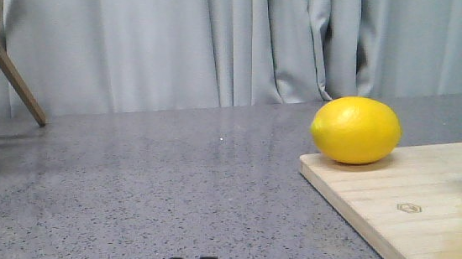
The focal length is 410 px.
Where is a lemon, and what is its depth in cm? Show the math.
Location: (354, 129)
Edge pixels: (311, 130), (401, 130)
Size in pixels = 401 - 311 = 90 px
Actual size: about 8.2 cm
Depth = focal length * actual size / size in pixels = 410 * 8.2 / 90 = 37.4 cm
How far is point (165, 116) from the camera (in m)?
0.72
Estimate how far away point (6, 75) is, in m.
0.55
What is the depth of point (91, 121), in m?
0.71
